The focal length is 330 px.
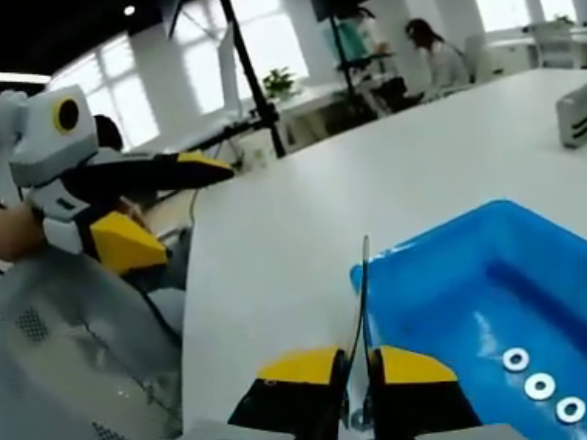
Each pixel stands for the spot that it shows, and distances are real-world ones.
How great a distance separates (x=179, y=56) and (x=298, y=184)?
407.9 centimetres

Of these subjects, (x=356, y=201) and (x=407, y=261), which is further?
(x=356, y=201)

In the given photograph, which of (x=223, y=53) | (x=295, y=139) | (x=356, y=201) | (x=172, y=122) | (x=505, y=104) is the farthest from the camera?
(x=172, y=122)

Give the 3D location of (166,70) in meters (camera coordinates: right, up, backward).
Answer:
(-1.757, 1.885, -3.741)

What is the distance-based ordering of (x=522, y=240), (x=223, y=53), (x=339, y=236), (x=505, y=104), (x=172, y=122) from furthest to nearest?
(x=172, y=122) > (x=223, y=53) > (x=505, y=104) > (x=339, y=236) > (x=522, y=240)

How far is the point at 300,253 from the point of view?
34.2 centimetres

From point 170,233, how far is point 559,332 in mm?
1149

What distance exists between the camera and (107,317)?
9.44 inches

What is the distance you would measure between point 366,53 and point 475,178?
153.8cm

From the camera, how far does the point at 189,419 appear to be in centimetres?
19.2

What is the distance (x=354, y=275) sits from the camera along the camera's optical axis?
18.9 cm

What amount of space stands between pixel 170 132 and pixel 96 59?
155.1cm

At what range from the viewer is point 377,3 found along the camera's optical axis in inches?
146.91

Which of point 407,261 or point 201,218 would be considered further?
point 201,218

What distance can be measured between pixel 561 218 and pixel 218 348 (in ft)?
1.031

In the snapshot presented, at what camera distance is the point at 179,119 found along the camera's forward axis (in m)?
3.989

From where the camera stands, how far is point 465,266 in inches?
7.88

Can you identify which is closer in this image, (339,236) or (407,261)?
(407,261)

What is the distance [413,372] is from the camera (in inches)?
3.18

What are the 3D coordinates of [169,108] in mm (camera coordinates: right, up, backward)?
(-1692, 1401, -3916)

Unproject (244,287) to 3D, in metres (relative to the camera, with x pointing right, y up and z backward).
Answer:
(-0.050, -0.068, -0.322)

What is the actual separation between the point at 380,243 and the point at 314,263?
6.7cm

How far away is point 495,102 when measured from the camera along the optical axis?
0.592 metres
